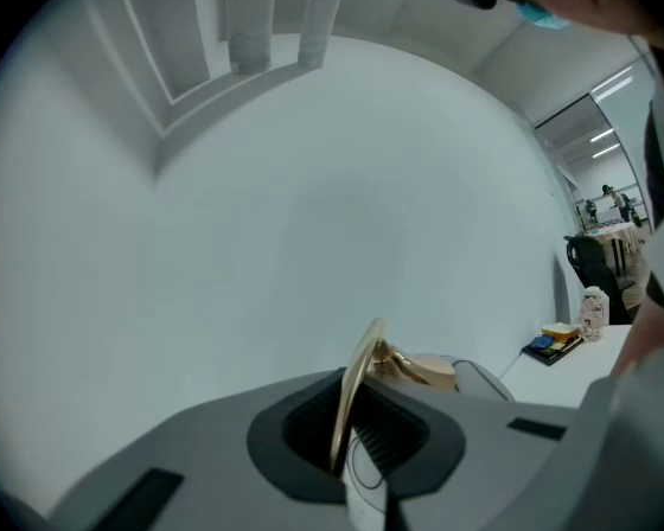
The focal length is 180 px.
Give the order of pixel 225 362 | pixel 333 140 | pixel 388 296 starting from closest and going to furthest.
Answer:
1. pixel 225 362
2. pixel 388 296
3. pixel 333 140

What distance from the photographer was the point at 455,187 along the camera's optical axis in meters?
0.47

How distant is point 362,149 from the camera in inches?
16.67

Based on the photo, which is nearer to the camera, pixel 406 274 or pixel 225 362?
pixel 225 362

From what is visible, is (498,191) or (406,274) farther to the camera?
(498,191)

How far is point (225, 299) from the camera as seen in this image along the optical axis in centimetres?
30.3

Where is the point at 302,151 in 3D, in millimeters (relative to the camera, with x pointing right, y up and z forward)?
(-71, 273, 391)

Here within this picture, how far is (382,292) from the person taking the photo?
363 millimetres

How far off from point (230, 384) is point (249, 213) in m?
0.33

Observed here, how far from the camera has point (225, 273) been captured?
312 millimetres

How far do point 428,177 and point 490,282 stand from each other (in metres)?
0.37

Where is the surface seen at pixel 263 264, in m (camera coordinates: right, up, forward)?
(-0.128, 0.002, 0.329)

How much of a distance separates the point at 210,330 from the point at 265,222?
9.05 inches

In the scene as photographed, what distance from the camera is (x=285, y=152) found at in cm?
38.1

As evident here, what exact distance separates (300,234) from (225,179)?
0.687 feet

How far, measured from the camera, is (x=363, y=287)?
14.05 inches

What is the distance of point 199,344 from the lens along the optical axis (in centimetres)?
27.6
